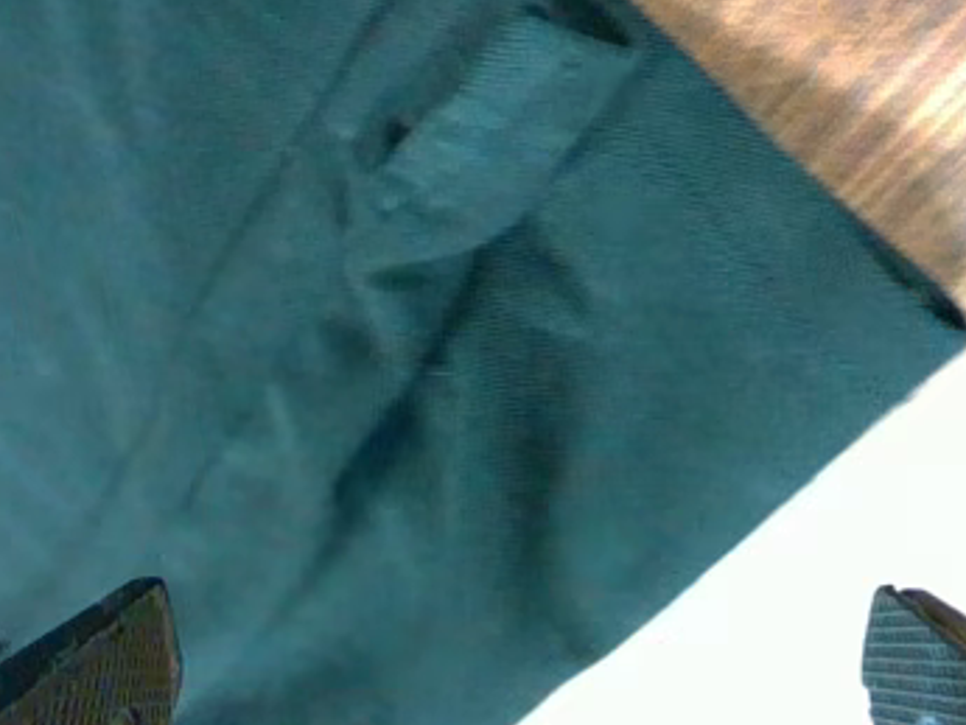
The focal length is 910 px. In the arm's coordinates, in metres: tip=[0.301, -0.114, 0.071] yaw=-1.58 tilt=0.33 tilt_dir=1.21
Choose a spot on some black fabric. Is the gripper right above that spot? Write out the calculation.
Black fabric: pixel (247, 264)
Going straight down, the gripper lands at: (678, 350)
Gap right in the picture ≈ -0.094 m
Gap up in the picture ≈ 0.007 m
Picture right, in the arm's axes = (cos(yaw), sin(yaw)) = (cos(-1.58), sin(-1.58)) = (-0.009, -1.000)
Picture up, in the arm's axes = (-sin(yaw), cos(yaw)) = (1.000, -0.009)
Move = gap right * picture right + gap up * picture up = -0.094 * (-0.009, -1.000) + 0.007 * (1.000, -0.009) = (0.008, 0.094) m
Goal = tip + move = (0.301, -0.114) + (0.008, 0.094) = (0.309, -0.020) m
Distance to move = sqrt(0.008^2 + 0.094^2) = 0.094 m
Lined up (within 0.02 m)? 0.094 >= 0.02, so no
